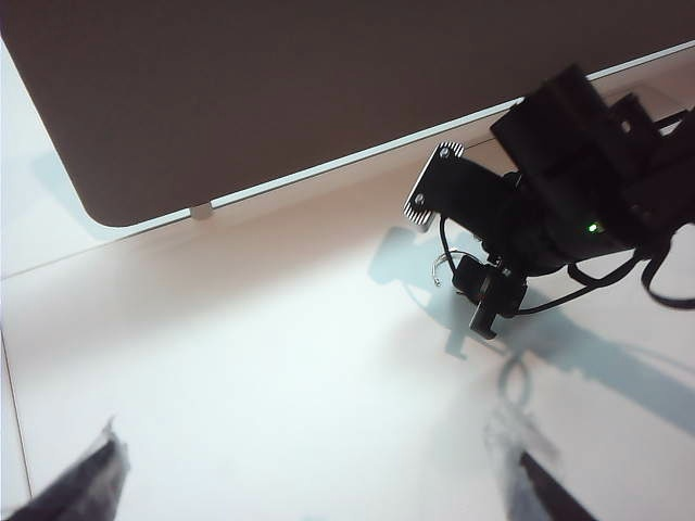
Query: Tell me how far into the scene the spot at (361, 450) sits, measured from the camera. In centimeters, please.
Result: I'd estimate 37.3 centimeters.
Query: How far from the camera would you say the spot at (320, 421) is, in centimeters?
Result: Roughly 38.7 centimeters.
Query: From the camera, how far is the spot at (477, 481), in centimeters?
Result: Estimated at 36.2 centimeters.
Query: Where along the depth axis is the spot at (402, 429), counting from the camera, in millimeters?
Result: It's about 386 millimeters away.
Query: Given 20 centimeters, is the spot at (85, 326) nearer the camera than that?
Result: Nope.
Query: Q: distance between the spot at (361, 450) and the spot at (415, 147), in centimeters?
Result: They're about 39.7 centimeters apart.
